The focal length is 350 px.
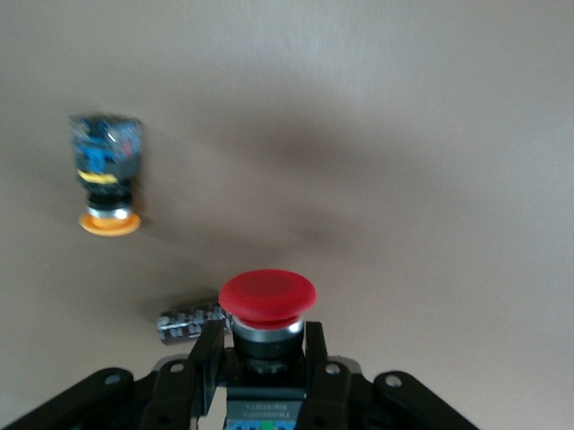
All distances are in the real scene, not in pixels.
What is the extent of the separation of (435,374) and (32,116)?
0.403m

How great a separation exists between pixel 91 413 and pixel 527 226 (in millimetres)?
304

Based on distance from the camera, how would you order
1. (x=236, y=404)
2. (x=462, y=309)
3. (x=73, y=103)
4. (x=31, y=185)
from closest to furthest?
(x=236, y=404) → (x=73, y=103) → (x=31, y=185) → (x=462, y=309)

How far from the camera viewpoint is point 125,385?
4.25 inches

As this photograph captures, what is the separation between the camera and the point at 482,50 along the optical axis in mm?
226

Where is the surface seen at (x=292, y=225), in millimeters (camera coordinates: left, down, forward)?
(-3, 7, 276)

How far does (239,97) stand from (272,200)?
78 millimetres

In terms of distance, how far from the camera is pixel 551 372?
1.074 feet

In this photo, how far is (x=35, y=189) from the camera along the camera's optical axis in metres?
0.268

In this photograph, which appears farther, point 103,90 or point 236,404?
point 103,90

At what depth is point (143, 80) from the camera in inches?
9.33

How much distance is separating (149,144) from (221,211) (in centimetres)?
7.2

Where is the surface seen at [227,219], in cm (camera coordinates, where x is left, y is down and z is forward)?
(4.9, 0.3, 27.5)

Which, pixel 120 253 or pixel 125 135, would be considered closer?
pixel 125 135

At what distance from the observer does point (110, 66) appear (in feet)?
0.768

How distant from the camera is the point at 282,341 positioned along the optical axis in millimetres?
132

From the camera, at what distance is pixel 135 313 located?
0.311m

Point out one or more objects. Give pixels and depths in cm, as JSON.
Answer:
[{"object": "red-capped button", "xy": [267, 296], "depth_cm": 13.6}]
